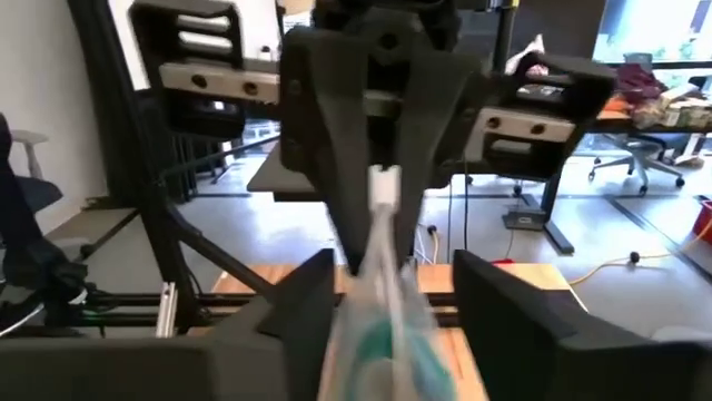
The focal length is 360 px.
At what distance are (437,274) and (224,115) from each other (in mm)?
705

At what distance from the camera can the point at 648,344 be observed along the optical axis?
0.140ft

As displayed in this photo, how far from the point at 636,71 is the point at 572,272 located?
117.2 centimetres

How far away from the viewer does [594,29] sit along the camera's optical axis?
294.8cm

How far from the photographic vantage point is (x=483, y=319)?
84 millimetres

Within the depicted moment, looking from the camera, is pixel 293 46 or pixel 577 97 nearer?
pixel 293 46

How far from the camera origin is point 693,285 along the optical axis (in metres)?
1.880

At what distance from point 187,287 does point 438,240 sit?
1850mm

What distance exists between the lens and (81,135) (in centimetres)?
255.6

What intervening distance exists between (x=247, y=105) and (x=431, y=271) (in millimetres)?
710

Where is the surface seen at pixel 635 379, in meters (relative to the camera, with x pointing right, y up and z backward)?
(0.034, -0.022, -0.044)

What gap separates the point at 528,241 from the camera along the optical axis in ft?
7.581

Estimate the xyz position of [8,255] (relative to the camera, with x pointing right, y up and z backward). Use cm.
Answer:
(-59.9, -9.1, -60.3)

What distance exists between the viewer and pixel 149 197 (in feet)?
1.806

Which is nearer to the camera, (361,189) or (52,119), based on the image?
(361,189)

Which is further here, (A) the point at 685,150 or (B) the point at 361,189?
(A) the point at 685,150

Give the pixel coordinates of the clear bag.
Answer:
(372, 301)

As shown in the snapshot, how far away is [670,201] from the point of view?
2.704m
